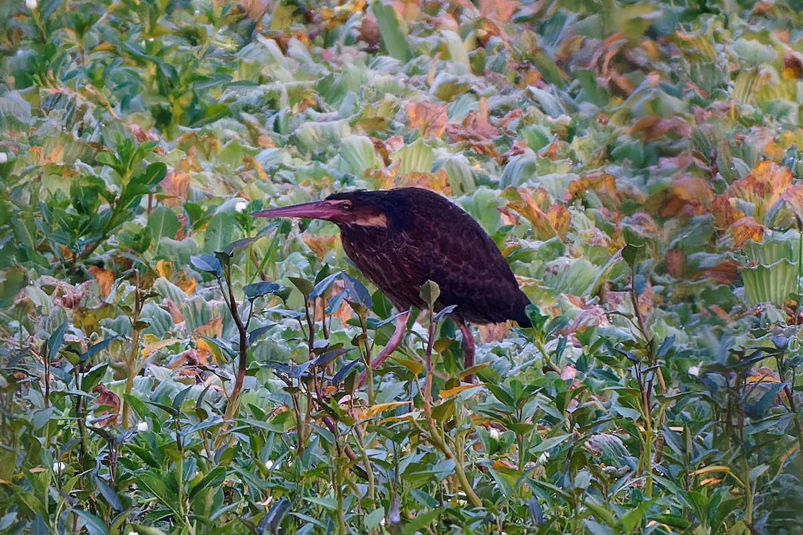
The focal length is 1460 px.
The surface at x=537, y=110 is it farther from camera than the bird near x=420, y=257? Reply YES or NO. YES
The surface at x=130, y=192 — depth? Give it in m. I'd estimate 1.833 m.
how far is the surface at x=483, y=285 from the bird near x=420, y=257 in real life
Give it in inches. roughly 3.6 in
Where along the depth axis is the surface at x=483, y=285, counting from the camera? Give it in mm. Looks like 1834 mm.
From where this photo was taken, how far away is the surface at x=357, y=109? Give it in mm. Roughly 2186 mm.
